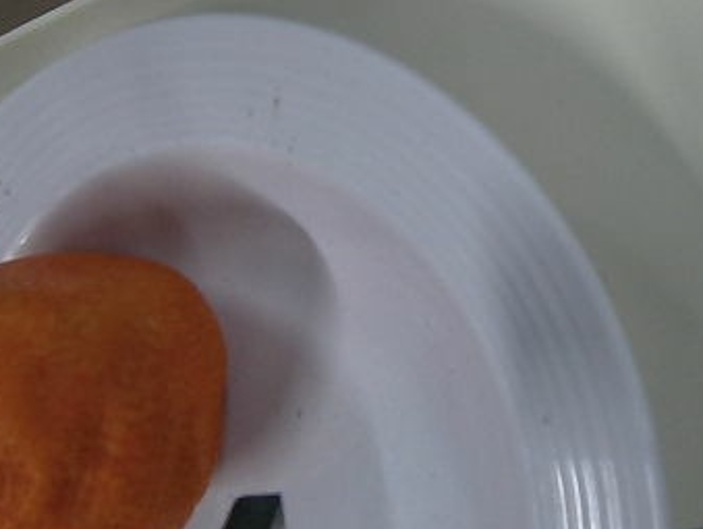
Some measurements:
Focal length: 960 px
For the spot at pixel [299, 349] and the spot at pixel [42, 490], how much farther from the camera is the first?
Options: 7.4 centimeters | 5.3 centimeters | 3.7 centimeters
3.7 centimeters

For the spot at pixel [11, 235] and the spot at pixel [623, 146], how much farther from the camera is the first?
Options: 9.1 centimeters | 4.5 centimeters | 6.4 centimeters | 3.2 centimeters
6.4 centimeters

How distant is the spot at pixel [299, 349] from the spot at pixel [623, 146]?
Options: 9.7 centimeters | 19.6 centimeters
9.7 centimeters

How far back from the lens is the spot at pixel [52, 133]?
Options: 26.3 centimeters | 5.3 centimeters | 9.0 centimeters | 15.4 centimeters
26.3 centimeters

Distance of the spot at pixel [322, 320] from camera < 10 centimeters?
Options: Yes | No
No

